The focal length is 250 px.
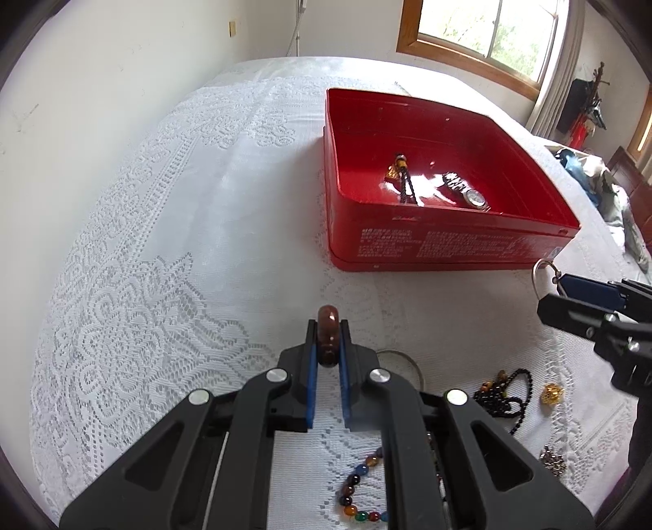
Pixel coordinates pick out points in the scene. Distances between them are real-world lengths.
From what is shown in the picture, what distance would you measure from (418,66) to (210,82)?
153.0 cm

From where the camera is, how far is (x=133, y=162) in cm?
28.7

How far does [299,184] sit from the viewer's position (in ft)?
0.792

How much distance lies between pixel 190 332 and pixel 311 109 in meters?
0.379

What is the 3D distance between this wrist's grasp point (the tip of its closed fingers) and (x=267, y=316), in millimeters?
54

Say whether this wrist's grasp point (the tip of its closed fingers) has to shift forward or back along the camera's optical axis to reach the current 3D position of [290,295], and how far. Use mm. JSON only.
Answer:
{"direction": "forward", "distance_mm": 45}

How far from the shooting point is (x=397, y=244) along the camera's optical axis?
16.2 cm

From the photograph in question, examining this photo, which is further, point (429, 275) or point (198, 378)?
point (429, 275)

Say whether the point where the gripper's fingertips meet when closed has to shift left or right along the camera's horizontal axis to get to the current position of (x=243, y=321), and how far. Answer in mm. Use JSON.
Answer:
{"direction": "left", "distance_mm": 57}

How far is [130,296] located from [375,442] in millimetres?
220

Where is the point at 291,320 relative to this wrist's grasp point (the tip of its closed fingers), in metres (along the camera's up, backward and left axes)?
(0.000, -0.035, 0.024)

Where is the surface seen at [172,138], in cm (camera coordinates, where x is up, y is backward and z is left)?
(21.8, -31.9, 25.9)

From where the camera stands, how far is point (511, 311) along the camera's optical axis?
17.1 cm

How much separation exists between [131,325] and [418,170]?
0.333 metres

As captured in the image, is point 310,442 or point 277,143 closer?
point 310,442

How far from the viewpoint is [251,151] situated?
0.913 feet

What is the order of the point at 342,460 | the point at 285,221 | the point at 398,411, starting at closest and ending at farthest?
the point at 398,411
the point at 342,460
the point at 285,221

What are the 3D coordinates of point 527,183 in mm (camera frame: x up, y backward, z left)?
(106, -223, -246)

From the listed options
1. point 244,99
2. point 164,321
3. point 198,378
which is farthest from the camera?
point 244,99

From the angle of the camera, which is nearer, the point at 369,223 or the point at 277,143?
the point at 369,223

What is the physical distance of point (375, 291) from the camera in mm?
179

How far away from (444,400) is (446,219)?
111 millimetres

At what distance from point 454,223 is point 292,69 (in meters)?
0.721

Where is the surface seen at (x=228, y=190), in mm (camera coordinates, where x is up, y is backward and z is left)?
(81, -237, 102)

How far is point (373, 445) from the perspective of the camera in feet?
0.398

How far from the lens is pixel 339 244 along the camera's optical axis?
16.7 cm

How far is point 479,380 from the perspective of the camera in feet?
0.463
